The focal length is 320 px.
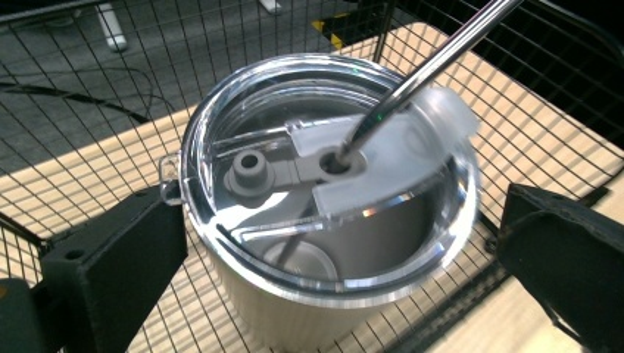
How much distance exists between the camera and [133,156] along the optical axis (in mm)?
292

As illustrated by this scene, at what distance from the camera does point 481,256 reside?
0.260m

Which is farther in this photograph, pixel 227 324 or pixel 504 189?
pixel 504 189

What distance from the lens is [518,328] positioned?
0.766ft

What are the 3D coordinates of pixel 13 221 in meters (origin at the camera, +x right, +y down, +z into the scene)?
(-0.202, 0.030, 0.215)

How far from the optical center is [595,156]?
0.340 meters

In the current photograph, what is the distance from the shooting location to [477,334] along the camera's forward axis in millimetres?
229

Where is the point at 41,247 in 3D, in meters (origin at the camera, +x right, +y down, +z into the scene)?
(-0.203, 0.053, 0.238)

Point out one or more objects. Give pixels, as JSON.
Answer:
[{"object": "clear lid", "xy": [242, 133]}, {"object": "steel straw", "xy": [434, 62]}, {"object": "pale metal tumbler", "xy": [295, 309]}]

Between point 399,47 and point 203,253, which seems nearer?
point 203,253

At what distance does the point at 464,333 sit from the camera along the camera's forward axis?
229 millimetres

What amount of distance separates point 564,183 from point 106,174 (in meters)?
0.440

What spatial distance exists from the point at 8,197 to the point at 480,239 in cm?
40.1

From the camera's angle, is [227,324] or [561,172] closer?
[227,324]

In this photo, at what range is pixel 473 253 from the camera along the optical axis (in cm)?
26.1

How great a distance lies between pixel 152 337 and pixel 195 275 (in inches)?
1.85

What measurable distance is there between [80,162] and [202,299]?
0.176 m

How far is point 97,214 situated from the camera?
0.867 feet
